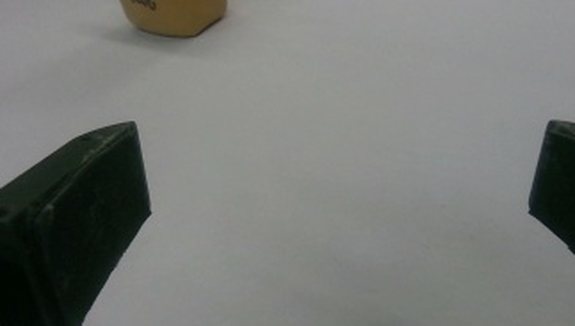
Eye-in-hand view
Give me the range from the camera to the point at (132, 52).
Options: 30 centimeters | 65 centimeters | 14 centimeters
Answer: 30 centimeters
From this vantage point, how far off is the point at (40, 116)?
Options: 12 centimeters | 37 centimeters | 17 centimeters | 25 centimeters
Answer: 25 centimeters
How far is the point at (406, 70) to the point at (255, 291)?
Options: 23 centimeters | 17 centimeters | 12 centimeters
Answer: 17 centimeters
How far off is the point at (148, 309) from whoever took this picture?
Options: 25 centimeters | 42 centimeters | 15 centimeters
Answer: 15 centimeters
